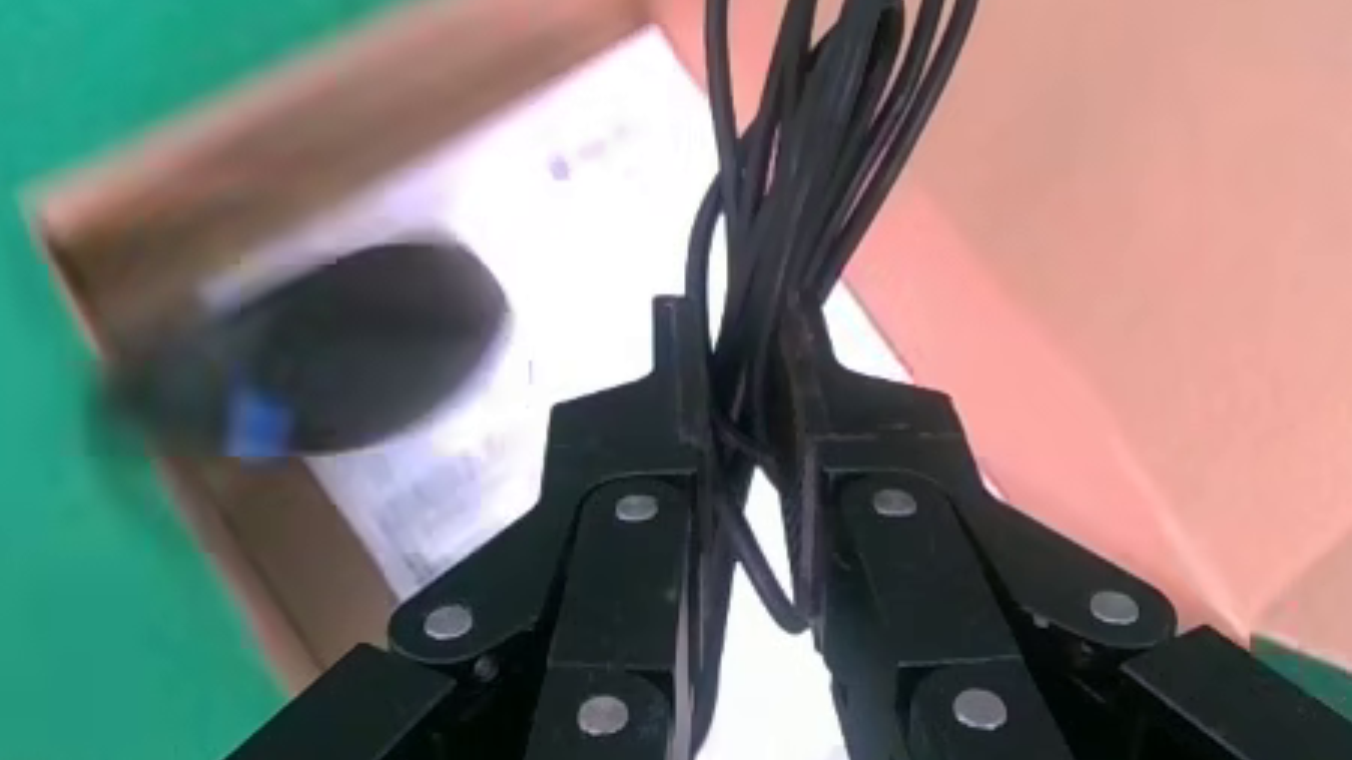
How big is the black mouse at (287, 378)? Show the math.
Physical size ~ 9.2 cm
Edges: (156, 433), (501, 291)
Apparent size = sqrt((501 - 156)**2 + (433 - 291)**2) = 373 px
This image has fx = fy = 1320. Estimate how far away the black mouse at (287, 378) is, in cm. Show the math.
Depth = focal length * physical size / apparent size = 1320 * 9.2 / 373 = 32.6 cm
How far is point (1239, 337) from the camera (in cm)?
33.3
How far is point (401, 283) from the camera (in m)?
0.341
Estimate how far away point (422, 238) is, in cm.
34.8
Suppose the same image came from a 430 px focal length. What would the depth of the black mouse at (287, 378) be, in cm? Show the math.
Depth = focal length * physical size / apparent size = 430 * 9.2 / 373 = 10.6 cm
